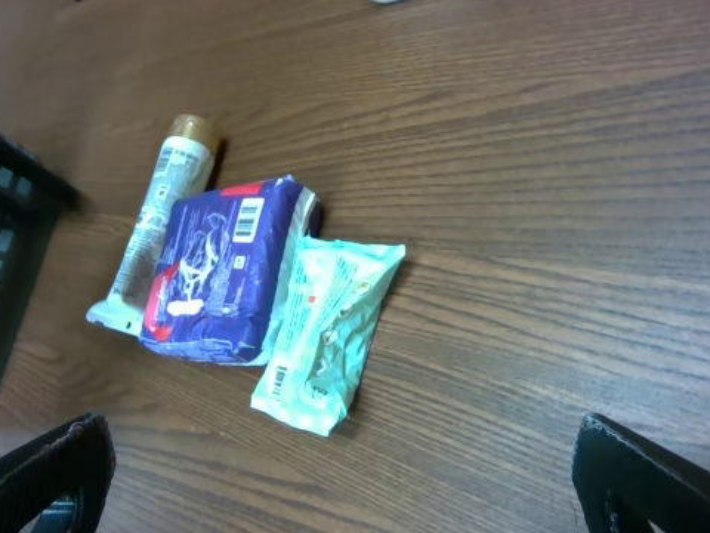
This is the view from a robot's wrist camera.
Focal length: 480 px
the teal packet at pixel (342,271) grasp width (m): 0.058
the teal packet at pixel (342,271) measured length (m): 0.121
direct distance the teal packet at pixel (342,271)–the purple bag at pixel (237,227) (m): 0.082
